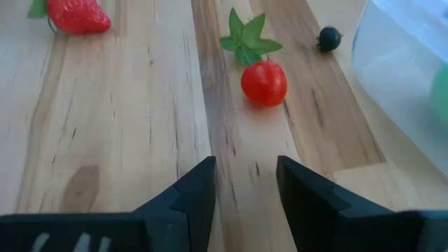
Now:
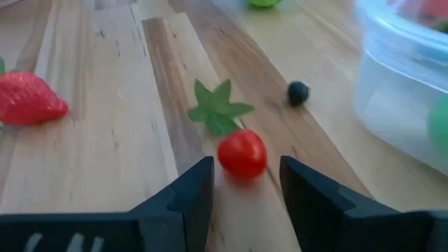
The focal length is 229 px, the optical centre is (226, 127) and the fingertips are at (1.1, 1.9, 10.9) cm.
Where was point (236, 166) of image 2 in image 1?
[256, 94]
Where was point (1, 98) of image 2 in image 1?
[57, 2]
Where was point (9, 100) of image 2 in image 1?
[63, 5]
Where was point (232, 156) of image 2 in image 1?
[254, 83]
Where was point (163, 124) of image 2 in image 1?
[195, 50]
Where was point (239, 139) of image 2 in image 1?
[263, 69]
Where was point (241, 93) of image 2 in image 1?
[273, 31]
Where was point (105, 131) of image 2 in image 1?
[142, 49]
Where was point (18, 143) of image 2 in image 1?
[68, 48]
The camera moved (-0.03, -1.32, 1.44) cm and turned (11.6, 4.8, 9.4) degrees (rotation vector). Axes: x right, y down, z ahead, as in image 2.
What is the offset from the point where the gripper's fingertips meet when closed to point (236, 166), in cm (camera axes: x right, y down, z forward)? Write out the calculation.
Match in image 1: (256, 94)
Lens distortion: small
With the camera's turn undone = (256, 94) rotated by (-11.6, -4.8, -9.4) degrees = (235, 138)
Parallax in y = 138 - 166 = -28 px
Pixels from centre = 138 - 127 = 11 px
Depth = (focal length * move down - pixels from centre * move ahead) / parallax = (229 * (-1.32) - 11 * 1.44) / (-28) = (-302.28 - 15.84) / (-28) = -318.12 / (-28) = 11.4 cm
Right of the camera = (x - centre x) * depth / focal length = (236 - 226) * 11.4 / 229 = 0.5 cm
Down from the camera = (y - centre y) * depth / focal length = (166 - 127) * 11.4 / 229 = 1.9 cm
Offset = (right, down, depth) - fingertips = (0.5, 1.9, 11.4) - (1.1, 1.9, 10.9) = (-0.6, 0.0, 0.5) cm
Between the fingers? yes
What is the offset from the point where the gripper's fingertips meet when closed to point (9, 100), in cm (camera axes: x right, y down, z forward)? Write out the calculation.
Match in image 1: (63, 5)
Lens distortion: small
With the camera's turn undone = (63, 5) rotated by (-11.6, -4.8, -9.4) degrees = (31, 82)
Parallax in x = 31 - 9 = 22 px
Pixels from centre = 31 - 226 = -195 px
Depth = (focal length * move right - pixels from centre * move ahead) / parallax = (229 * (-0.03) - (-195) * 1.44) / 22 = (-6.87 - (-280.8)) / 22 = 273.93 / 22 = 12.5 cm
Right of the camera: about -12.0 cm
Down from the camera: about -1.5 cm
Offset = (right, down, depth) - fingertips = (-12.0, -1.5, 12.5) - (1.1, 1.9, 10.9) = (-13.1, -3.4, 1.6) cm
Between the fingers? no
